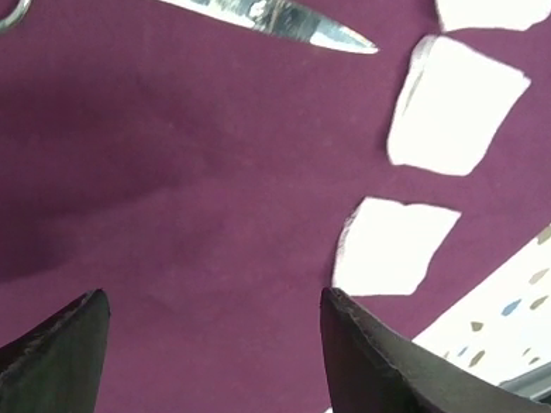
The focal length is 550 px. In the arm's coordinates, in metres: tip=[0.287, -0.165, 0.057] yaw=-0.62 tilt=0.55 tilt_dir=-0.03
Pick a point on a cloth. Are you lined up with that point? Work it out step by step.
Cloth: pixel (147, 151)
Spot straight below the gripper: (160, 218)
Error right in the picture ~ -0.003 m
Error up in the picture ~ 0.025 m
Picture right, in the arm's axes = (cos(yaw), sin(yaw)) = (cos(-0.62), sin(-0.62)) = (0.814, -0.581)
Picture up, in the arm's axes = (-sin(yaw), cos(yaw)) = (0.581, 0.814)
Move = error right * picture right + error up * picture up = -0.003 * (0.814, -0.581) + 0.025 * (0.581, 0.814) = (0.012, 0.022) m
New position = tip + move = (0.287, -0.165) + (0.012, 0.022) = (0.299, -0.143) m
Length of the move = sqrt(0.012**2 + 0.022**2) = 0.025 m
Lined up (within 0.02 m)? 0.025 >= 0.02, so no
